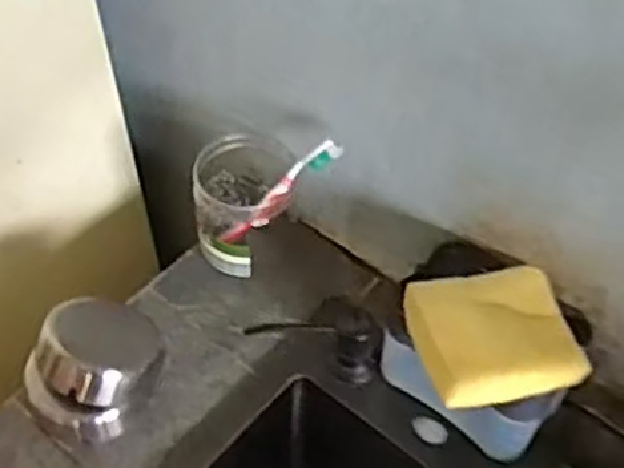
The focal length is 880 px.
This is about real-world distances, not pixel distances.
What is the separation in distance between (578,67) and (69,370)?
0.429 metres

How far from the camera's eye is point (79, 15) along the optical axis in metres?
0.733

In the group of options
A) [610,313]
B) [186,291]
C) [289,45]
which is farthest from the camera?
[186,291]

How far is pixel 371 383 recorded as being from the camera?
28.94 inches

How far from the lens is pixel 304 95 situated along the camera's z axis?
2.375ft

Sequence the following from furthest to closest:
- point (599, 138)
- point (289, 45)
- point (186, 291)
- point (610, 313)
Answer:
1. point (186, 291)
2. point (289, 45)
3. point (610, 313)
4. point (599, 138)

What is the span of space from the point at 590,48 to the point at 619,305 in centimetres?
19.9

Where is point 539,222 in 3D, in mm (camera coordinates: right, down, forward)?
(164, -8, 635)

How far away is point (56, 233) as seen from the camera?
85.6 cm

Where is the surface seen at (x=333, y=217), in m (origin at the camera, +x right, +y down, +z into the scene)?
(0.019, -0.015, 0.784)

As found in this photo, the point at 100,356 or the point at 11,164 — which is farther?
the point at 11,164

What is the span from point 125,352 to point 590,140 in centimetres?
38.0

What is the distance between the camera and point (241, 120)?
2.587ft

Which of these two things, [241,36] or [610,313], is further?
[241,36]

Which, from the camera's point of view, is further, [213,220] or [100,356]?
[213,220]

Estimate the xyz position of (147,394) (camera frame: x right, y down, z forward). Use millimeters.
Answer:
(-134, 131, 717)

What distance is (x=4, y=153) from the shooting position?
0.754 m

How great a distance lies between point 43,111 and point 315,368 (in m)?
0.322

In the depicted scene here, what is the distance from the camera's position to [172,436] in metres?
0.697

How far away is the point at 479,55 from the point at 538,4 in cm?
6.8

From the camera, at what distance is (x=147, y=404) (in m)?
0.714

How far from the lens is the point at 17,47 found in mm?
706

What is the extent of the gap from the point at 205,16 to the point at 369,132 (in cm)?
17.9
